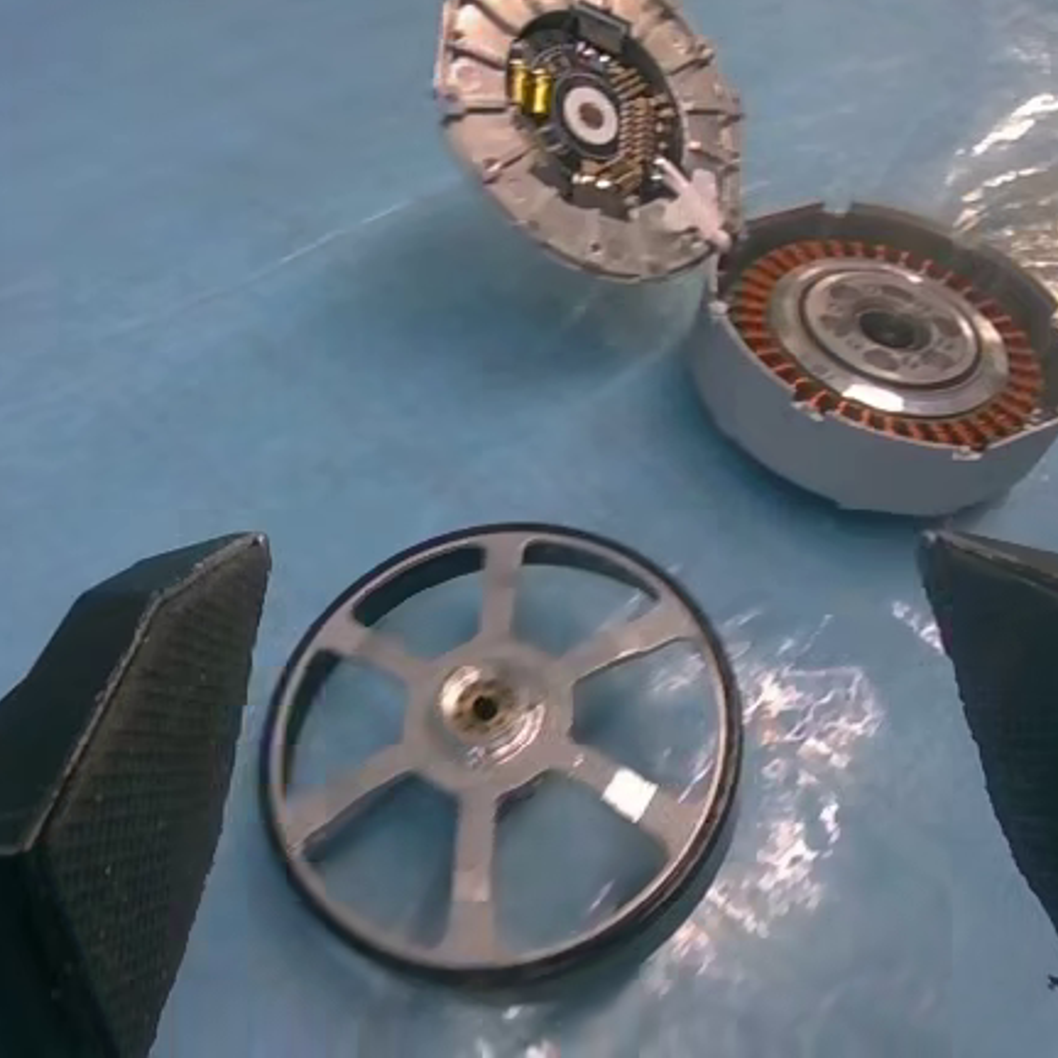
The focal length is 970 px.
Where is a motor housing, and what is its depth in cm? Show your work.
Position in the image: (777, 407)
Edge pixels: (718, 279), (1051, 445)
Size in the image = sqrt((1051 - 718)^2 + (445 - 279)^2) = 372 px
Physical size ≈ 8.7 cm
Distance from the camera = focal length * physical size / size in the image = 970 * 8.7 / 372 = 22.7 cm
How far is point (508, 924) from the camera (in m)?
0.166
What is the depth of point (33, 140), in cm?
29.9
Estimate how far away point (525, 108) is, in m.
0.233
